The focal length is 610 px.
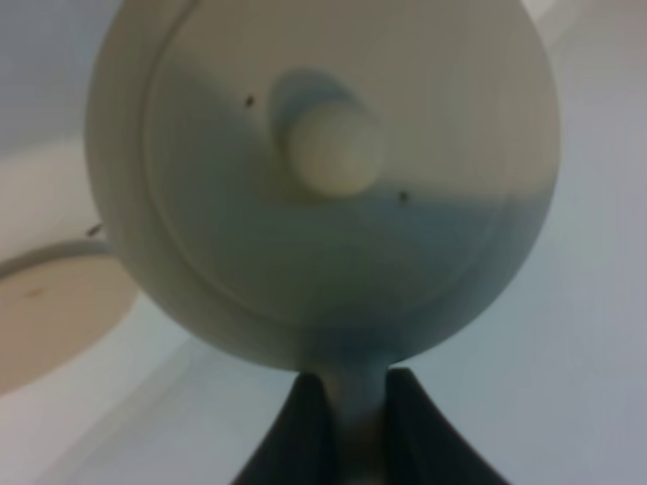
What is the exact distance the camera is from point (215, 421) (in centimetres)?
49.8

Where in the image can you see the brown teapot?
[324,182]

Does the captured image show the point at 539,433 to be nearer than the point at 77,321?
No

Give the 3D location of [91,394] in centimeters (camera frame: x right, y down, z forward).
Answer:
(-16.0, 10.3, 42.4)

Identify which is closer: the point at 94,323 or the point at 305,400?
the point at 305,400

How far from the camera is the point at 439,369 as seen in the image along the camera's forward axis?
1.516ft

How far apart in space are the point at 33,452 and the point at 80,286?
210 millimetres

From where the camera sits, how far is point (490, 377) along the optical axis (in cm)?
45.4

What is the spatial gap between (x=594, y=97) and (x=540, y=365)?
20.3 centimetres

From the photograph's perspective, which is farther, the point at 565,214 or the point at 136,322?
the point at 565,214

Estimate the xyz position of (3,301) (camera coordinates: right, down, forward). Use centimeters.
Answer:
(-13.7, 2.5, 26.4)

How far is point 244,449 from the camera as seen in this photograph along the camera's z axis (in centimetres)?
48.9

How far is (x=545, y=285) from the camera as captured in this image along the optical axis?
0.46m

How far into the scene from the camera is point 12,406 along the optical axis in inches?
14.23

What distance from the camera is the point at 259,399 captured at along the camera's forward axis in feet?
1.62

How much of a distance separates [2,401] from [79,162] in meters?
0.18

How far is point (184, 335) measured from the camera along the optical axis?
0.46 metres

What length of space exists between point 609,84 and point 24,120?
1.347ft
